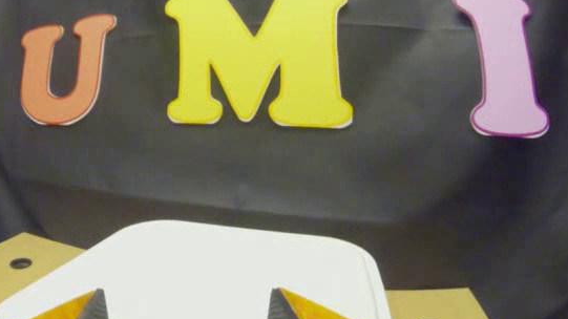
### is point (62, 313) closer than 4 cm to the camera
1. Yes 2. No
2

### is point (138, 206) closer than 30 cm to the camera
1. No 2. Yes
1

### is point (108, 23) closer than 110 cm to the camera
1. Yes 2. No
1

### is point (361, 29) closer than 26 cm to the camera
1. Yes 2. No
2

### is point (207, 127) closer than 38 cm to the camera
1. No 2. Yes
1

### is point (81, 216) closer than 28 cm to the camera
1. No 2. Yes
1

